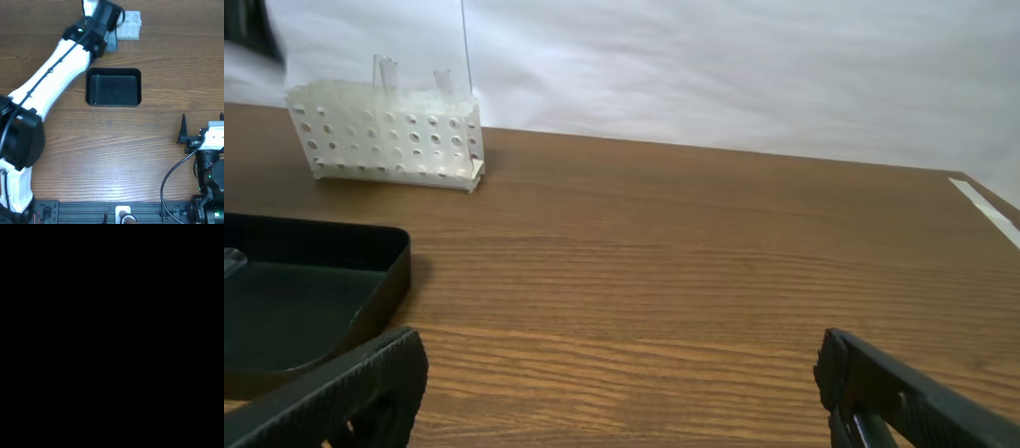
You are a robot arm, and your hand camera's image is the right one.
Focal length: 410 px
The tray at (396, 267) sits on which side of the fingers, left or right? Left.
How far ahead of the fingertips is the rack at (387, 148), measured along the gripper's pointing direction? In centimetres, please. 34.5 centimetres.
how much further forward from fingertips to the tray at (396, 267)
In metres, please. 0.169 metres.
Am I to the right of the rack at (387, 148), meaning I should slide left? Yes.
